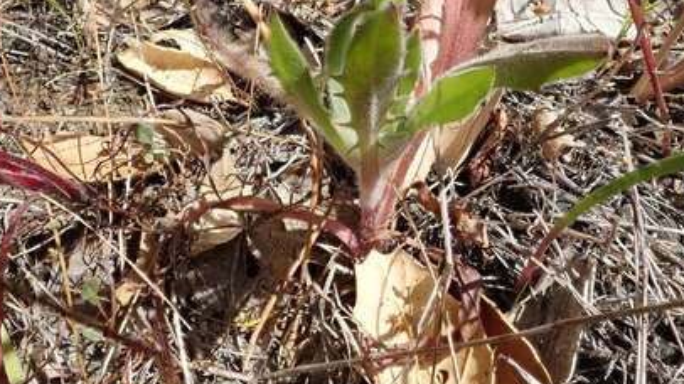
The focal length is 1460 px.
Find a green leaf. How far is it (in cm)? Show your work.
Position in the image: (543, 61)
Edges: (459, 68), (609, 49)
Span in pixels = sqrt((609 - 459)^2 + (68 - 49)^2) = 151 px
Real span: about 2.9 cm
Depth = focal length * real span / span in pixels = 1460 * 2.9 / 151 = 28.0 cm
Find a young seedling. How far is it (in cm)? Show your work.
Position in the image: (390, 81)
Edges: (295, 105), (605, 41)
Span in pixels = sqrt((605 - 295)^2 + (105 - 41)^2) = 317 px
Real span: about 6.0 cm
Depth = focal length * real span / span in pixels = 1460 * 6.0 / 317 = 27.6 cm
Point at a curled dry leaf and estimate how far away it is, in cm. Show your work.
Position in the image: (91, 157)
Edges: (24, 145), (157, 165)
Span in pixels = sqrt((157 - 24)^2 + (165 - 145)^2) = 134 px
Real span: about 3.1 cm
Depth = focal length * real span / span in pixels = 1460 * 3.1 / 134 = 33.8 cm
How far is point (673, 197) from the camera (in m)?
0.331
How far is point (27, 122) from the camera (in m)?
0.330
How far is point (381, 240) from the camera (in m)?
0.312
